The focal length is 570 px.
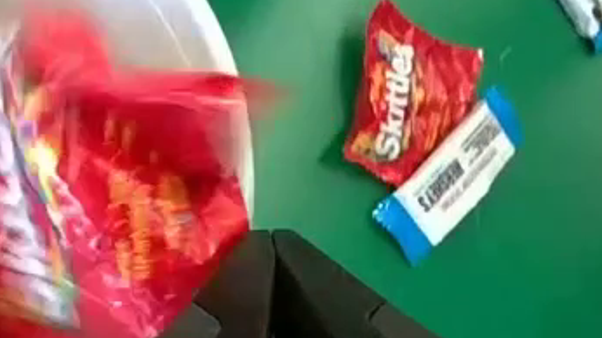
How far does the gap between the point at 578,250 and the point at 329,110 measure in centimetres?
15.6

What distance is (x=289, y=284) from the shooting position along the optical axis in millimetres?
85

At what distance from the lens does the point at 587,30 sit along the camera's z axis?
13.85 inches

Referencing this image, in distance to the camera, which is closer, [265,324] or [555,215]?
[265,324]

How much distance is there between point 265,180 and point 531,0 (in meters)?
0.207

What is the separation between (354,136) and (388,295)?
72mm

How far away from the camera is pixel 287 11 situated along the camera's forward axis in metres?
0.270

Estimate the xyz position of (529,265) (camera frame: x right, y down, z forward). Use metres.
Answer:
(0.112, 0.048, 0.299)

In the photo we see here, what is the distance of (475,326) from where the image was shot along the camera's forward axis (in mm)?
277

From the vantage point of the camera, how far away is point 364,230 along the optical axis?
0.856 ft

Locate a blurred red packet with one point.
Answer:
[126, 197]

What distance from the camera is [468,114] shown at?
0.954 feet

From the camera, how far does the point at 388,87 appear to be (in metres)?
0.268

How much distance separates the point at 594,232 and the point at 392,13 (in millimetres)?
162

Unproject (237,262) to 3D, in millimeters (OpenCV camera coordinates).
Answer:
(-10, 15, 88)

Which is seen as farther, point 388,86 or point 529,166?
point 529,166

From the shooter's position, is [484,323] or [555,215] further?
[555,215]

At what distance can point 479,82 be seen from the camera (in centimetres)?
31.3
